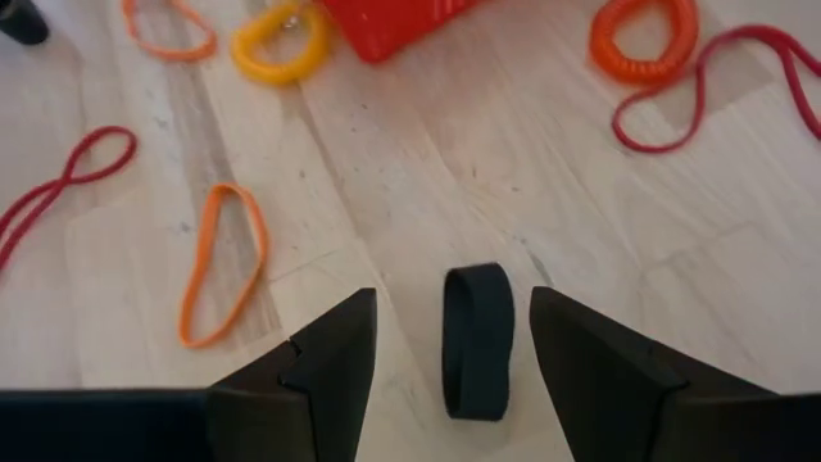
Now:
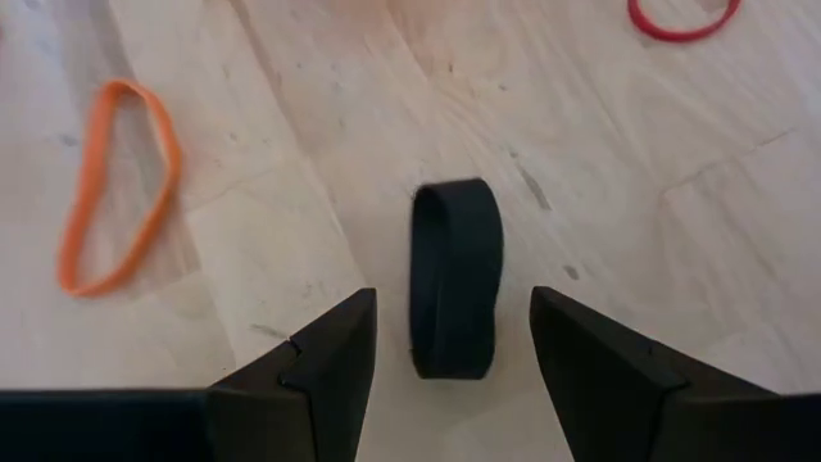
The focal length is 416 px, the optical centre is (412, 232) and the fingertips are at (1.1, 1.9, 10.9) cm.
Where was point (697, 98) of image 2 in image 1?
[669, 198]
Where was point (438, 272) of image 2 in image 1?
[464, 336]
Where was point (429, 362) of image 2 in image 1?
[457, 408]
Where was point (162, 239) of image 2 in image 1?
[253, 305]
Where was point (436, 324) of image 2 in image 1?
[464, 377]
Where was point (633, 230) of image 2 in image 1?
[620, 303]
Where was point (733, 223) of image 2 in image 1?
[702, 299]
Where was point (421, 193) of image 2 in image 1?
[450, 275]
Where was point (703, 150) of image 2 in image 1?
[675, 239]
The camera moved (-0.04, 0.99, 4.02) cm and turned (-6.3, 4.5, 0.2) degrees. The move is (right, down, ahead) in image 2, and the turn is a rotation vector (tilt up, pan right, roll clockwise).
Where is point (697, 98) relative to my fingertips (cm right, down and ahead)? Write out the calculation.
In image 1: (669, 198)
Lens distortion: small
With the camera's turn undone = (669, 198) rotated by (6.3, -4.5, -0.2) degrees = (629, 153)
Parallax in x = 629 - 697 = -68 px
Pixels from centre = 629 - 412 = 217 px
Depth = (focal length × move right - pixels from centre × move ahead) / parallax = (416 × (-0.04) - 217 × 4.02) / (-68) = (-16.64 - 872.34) / (-68) = -888.98 / (-68) = 13.1 cm
Right of the camera = (x - centre x) × depth / focal length = (697 - 412) × 13.1 / 416 = 9.0 cm
Down from the camera = (y - centre y) × depth / focal length = (98 - 232) × 13.1 / 416 = -4.2 cm
From the fingertips = (right, down, depth) - fingertips = (9.0, -4.2, 13.1) - (1.1, 1.9, 10.9) = (7.9, -6.1, 2.2) cm
Between the fingers? no
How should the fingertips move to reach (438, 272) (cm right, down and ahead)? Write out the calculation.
In image 1: (464, 336)
Lens distortion: small
With the camera's turn undone = (464, 336) rotated by (6.3, -4.5, -0.2) degrees = (431, 288)
Parallax in y = 288 - 272 = 16 px
Pixels from centre = 288 - 232 = 56 px
Depth = (focal length × move down - pixels from centre × move ahead) / parallax = (416 × 0.99 - 56 × 4.02) / 16 = (411.84 - 225.12) / 16 = 186.72 / 16 = 11.7 cm
Right of the camera = (x - centre x) × depth / focal length = (438 - 412) × 11.7 / 416 = 0.7 cm
Down from the camera = (y - centre y) × depth / focal length = (272 - 232) × 11.7 / 416 = 1.1 cm
From the fingertips = (right, down, depth) - fingertips = (0.7, 1.1, 11.7) - (1.1, 1.9, 10.9) = (-0.4, -0.8, 0.8) cm
Between the fingers? maybe
